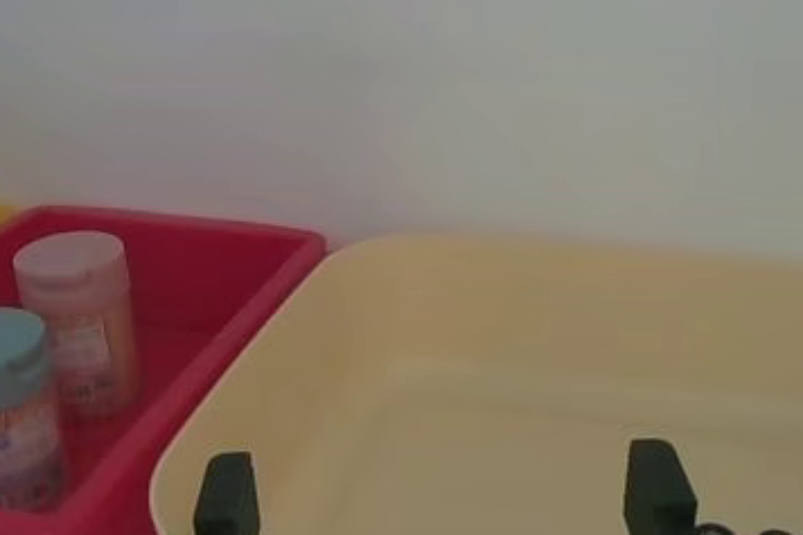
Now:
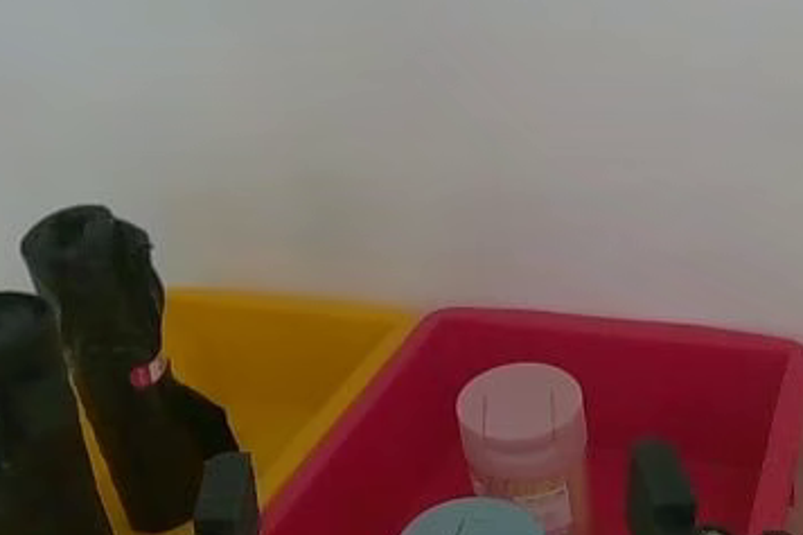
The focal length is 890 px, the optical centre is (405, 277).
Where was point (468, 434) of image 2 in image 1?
[20, 278]
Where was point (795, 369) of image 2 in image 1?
[303, 249]
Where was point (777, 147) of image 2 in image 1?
[294, 72]
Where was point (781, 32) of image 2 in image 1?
out of view
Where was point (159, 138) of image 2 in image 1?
out of view
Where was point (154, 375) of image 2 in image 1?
out of view
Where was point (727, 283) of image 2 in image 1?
[266, 186]
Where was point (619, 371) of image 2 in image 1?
[180, 256]
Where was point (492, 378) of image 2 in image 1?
[53, 239]
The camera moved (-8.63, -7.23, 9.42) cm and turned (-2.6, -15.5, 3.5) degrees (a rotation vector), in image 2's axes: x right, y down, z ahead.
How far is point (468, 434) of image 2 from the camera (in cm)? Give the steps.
Match in image 1: (20, 278)
Lens distortion: small
Without the rotation = (20, 278) rotated by (2.6, 15.5, -3.5) degrees = (281, 254)
Disparity in x = 281 - 468 = -187 px
Pixels from centre = 281 - 405 = -124 px
Depth = (focal length * move right - pixels from centre * move ahead) / disparity = (890 * (-8.63) - (-124) * 9.42) / (-187) = (-7680.7 - (-1168.08)) / (-187) = -6512.62 / (-187) = 34.8 cm
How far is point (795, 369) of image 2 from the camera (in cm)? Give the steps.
Match in image 1: (303, 249)
Lens distortion: small
Without the rotation = (303, 249) rotated by (2.6, 15.5, -3.5) degrees = (542, 207)
Disparity in x = 542 - 795 = -253 px
Pixels from centre = 542 - 405 = 137 px
Depth = (focal length * move right - pixels from centre * move ahead) / disparity = (890 * (-8.63) - 137 * 9.42) / (-253) = (-7680.7 - 1290.54) / (-253) = -8971.24 / (-253) = 35.5 cm
